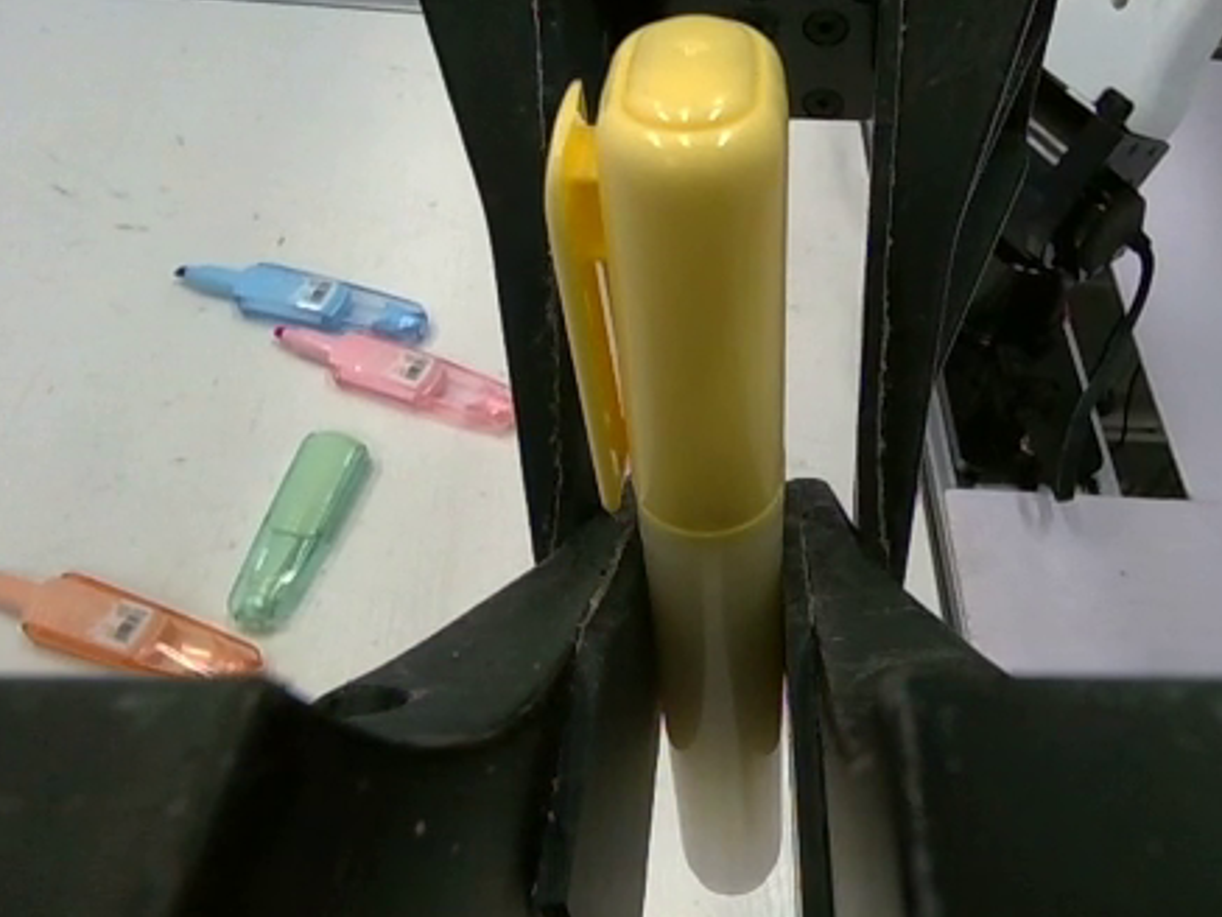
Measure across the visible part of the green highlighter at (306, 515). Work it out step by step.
True span ≈ 8.5 cm
Opposite edges: (249, 631), (346, 436)
Span in pixels = sqrt((346 - 249)^2 + (631 - 436)^2) = 218 px
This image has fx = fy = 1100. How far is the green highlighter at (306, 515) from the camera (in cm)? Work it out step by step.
Depth = focal length * true span / span in pixels = 1100 * 8.5 / 218 = 42.9 cm
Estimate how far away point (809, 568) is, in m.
0.106
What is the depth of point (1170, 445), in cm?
53.5
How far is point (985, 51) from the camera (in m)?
0.112
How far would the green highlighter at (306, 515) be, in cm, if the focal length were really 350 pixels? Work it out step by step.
Depth = focal length * true span / span in pixels = 350 * 8.5 / 218 = 13.6 cm
